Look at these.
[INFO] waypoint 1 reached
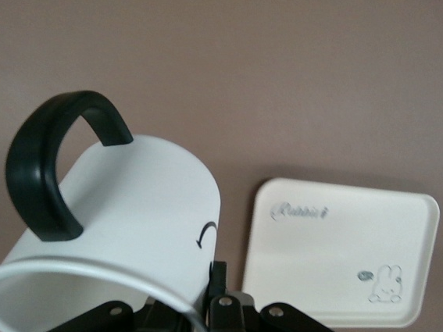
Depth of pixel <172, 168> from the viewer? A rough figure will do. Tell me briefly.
Maybe 14 centimeters.
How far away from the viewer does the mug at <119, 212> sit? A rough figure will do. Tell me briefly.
About 12 centimeters.
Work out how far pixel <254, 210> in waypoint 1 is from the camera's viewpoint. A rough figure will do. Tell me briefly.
About 42 centimeters from the camera.
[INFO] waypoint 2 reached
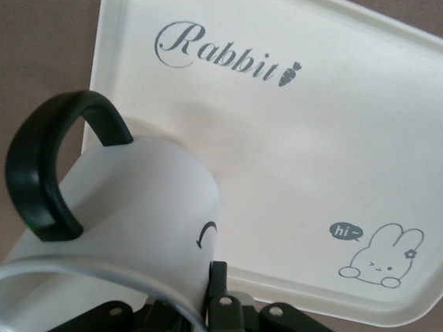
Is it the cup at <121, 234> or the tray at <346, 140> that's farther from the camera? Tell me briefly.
Probably the tray.
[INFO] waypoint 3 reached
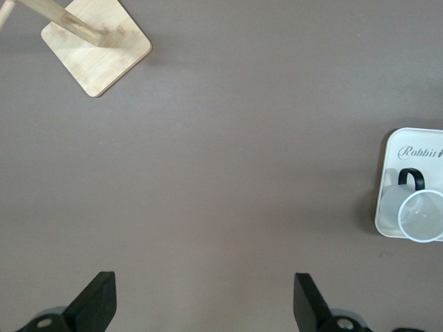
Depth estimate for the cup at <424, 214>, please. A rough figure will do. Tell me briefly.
Somewhere near 60 centimeters.
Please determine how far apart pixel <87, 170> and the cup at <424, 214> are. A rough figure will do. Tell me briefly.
About 69 centimeters.
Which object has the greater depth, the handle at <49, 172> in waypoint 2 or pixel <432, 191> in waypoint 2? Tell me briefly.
Pixel <432, 191> in waypoint 2 is farther.
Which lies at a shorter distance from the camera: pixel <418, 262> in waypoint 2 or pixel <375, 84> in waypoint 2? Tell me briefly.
Pixel <375, 84> in waypoint 2, by the look of it.
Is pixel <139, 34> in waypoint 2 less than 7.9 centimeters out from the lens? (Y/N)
N
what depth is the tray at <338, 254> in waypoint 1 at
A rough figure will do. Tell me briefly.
Depth: 46 centimeters.
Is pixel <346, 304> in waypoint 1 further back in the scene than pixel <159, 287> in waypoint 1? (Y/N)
Y
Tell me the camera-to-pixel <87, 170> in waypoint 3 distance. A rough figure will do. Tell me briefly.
The camera is 63 centimeters from pixel <87, 170> in waypoint 3.
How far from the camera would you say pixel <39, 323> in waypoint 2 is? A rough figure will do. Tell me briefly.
It's about 14 centimeters away.
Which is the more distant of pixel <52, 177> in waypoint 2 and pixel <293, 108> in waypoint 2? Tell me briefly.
Pixel <293, 108> in waypoint 2 sits farther back.
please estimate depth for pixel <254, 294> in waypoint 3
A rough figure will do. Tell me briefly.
65 centimeters from the camera.
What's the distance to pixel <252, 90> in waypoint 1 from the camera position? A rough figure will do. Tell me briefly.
I'd say 41 centimeters.
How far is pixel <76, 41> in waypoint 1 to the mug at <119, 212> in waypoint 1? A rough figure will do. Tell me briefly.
That's roughly 33 centimeters.
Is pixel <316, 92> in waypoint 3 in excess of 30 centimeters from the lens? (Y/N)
Y
